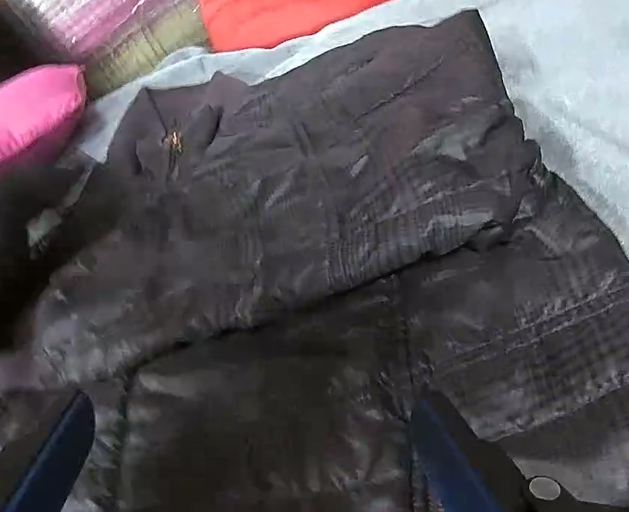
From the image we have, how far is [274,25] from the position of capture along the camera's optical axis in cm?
59.2

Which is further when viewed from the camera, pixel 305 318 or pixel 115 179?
pixel 115 179

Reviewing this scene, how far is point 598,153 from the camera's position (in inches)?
8.21

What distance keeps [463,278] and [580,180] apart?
9.3 cm

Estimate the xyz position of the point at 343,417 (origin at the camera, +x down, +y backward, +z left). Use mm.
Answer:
(60, -165, -12)

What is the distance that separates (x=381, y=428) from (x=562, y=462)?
2.67 inches

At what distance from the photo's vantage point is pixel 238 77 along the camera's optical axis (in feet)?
1.613

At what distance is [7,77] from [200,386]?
0.943m

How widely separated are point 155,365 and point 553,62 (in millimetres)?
326

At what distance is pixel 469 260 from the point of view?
0.189 m

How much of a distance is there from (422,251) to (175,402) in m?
0.132

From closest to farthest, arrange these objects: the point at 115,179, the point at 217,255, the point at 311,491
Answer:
the point at 311,491 < the point at 217,255 < the point at 115,179

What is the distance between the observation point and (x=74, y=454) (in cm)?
8.8

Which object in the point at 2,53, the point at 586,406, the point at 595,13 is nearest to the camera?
the point at 586,406

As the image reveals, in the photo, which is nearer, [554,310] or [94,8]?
[554,310]

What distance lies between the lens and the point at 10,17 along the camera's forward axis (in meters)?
0.735

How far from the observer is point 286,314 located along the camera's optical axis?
0.208 m

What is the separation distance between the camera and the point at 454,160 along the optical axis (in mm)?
196

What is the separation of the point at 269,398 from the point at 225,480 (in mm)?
39

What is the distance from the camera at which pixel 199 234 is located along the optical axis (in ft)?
0.820

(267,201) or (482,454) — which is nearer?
(482,454)

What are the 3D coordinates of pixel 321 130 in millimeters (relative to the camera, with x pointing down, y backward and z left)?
(-71, -257, -5)

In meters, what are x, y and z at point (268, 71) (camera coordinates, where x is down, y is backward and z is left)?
(-0.209, -0.487, 0.047)
